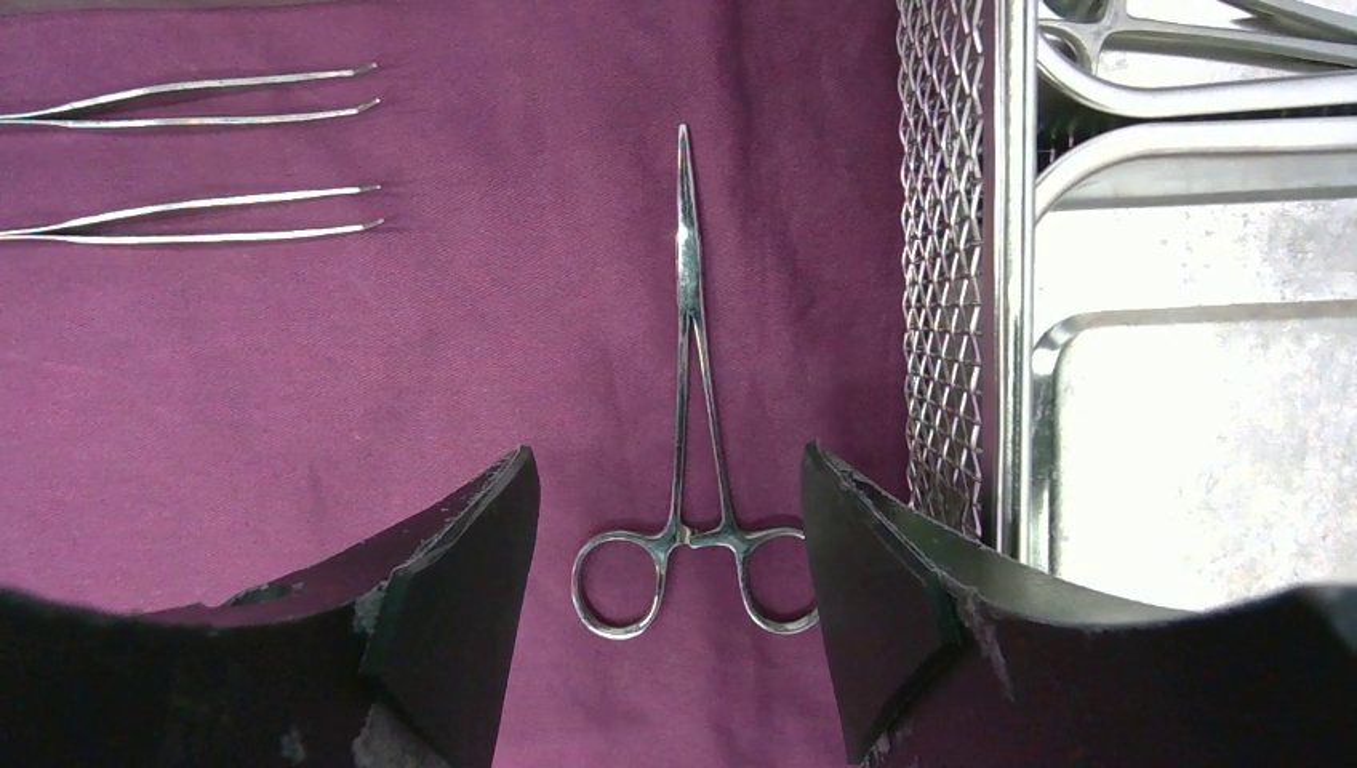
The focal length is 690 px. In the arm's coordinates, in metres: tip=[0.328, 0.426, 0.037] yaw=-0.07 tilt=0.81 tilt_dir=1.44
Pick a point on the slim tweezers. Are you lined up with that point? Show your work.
Slim tweezers: pixel (58, 116)
Where the gripper would land if lowered vertically: (663, 446)
Gap right in the picture ~ -0.142 m
Gap up in the picture ~ 0.079 m
Picture right, in the arm's axes = (cos(yaw), sin(yaw)) = (cos(-0.07), sin(-0.07)) = (0.998, -0.070)
Picture up, in the arm's axes = (-sin(yaw), cos(yaw)) = (0.070, 0.998)
Move = gap right * picture right + gap up * picture up = -0.142 * (0.998, -0.070) + 0.079 * (0.070, 0.998) = (-0.136, 0.089) m
Goal = tip + move = (0.328, 0.426) + (-0.136, 0.089) = (0.192, 0.515) m
Length of the move = sqrt((-0.136)**2 + 0.089**2) = 0.163 m
Lined up (within 0.02 m)? 0.163 >= 0.02, so no
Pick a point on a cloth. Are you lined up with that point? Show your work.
Cloth: pixel (261, 392)
Where the gripper would land if lowered vertically: (663, 446)
Gap right in the picture ~ -0.098 m
Gap up in the picture ~ 0.013 m
Picture right, in the arm's axes = (cos(yaw), sin(yaw)) = (cos(-0.07), sin(-0.07)) = (0.998, -0.070)
Picture up, in the arm's axes = (-sin(yaw), cos(yaw)) = (0.070, 0.998)
Move = gap right * picture right + gap up * picture up = -0.098 * (0.998, -0.070) + 0.013 * (0.070, 0.998) = (-0.097, 0.020) m
Goal = tip + move = (0.328, 0.426) + (-0.097, 0.020) = (0.231, 0.446) m
Length of the move = sqrt((-0.097)**2 + 0.020**2) = 0.099 m
Lined up (within 0.02 m)? 0.099 >= 0.02, so no
